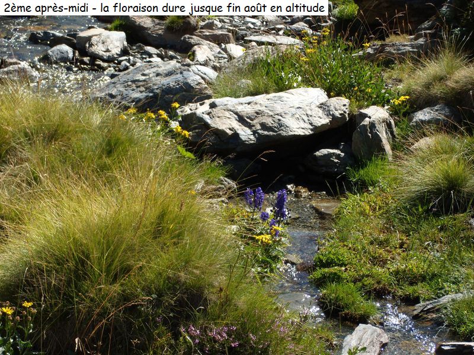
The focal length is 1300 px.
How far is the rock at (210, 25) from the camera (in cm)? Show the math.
Edges: (200, 24), (221, 25)
Actual span ≈ 15.2 cm
Apparent span = sqrt((221 - 200)^2 + (25 - 24)^2) = 21 px
Depth = focal length * actual span / apparent span = 1300 * 15.2 / 21 = 941.0 cm
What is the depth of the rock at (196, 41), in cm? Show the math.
Edges: (176, 47), (219, 48)
Actual span ≈ 27.7 cm
Apparent span = sqrt((219 - 176)^2 + (48 - 47)^2) = 43 px
Depth = focal length * actual span / apparent span = 1300 * 27.7 / 43 = 837.4 cm
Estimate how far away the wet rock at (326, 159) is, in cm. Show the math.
Edges: (305, 165), (351, 153)
Actual span ≈ 22.9 cm
Apparent span = sqrt((351 - 305)^2 + (165 - 153)^2) = 48 px
Depth = focal length * actual span / apparent span = 1300 * 22.9 / 48 = 620.2 cm
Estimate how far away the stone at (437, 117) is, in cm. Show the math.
Edges: (409, 121), (460, 118)
Actual span ≈ 26.8 cm
Apparent span = sqrt((460 - 409)^2 + (121 - 118)^2) = 51 px
Depth = focal length * actual span / apparent span = 1300 * 26.8 / 51 = 683.1 cm
